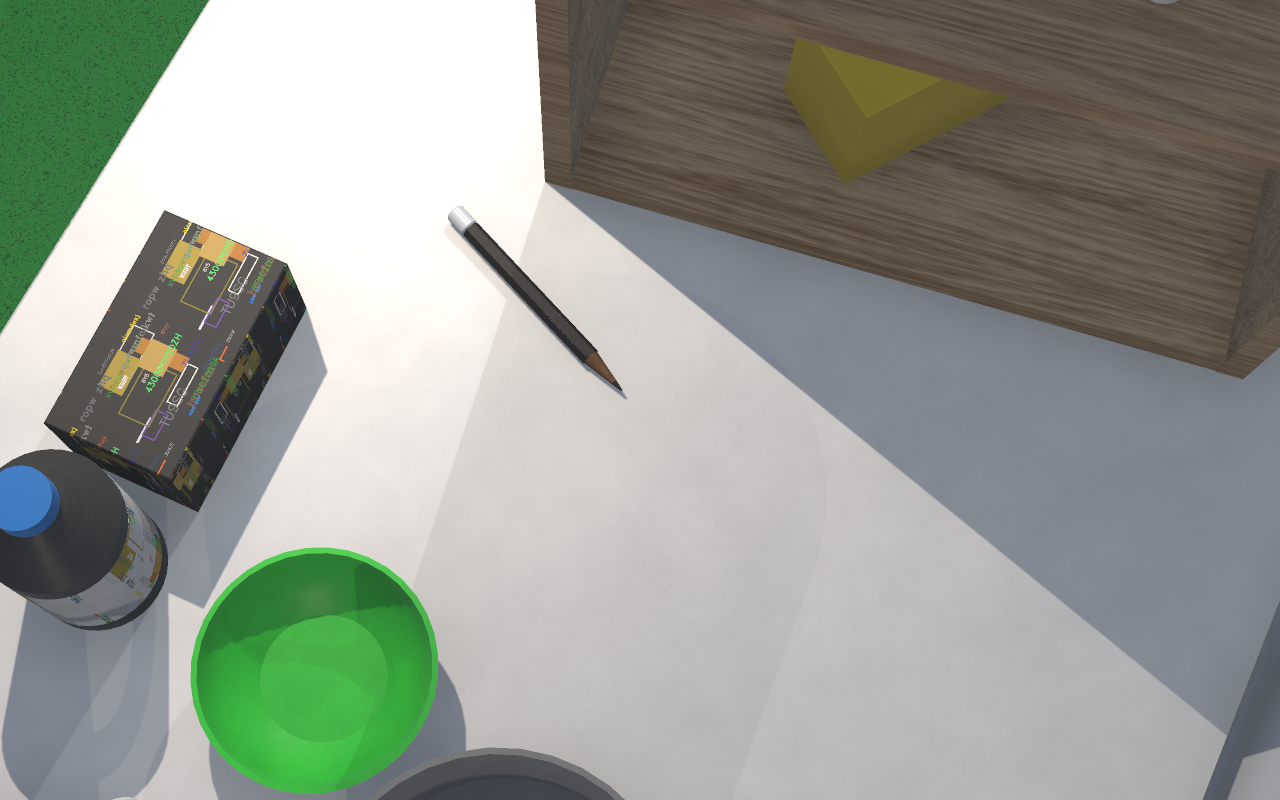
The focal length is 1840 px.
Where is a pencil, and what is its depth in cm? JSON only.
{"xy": [530, 292], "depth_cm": 100.0}
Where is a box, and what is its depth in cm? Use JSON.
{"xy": [179, 360], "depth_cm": 92.1}
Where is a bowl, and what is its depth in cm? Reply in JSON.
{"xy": [314, 670], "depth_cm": 94.4}
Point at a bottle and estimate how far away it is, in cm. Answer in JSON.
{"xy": [77, 541], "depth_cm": 84.6}
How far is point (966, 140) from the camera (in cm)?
102.7
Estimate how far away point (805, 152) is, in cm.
102.3
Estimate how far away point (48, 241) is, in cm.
165.1
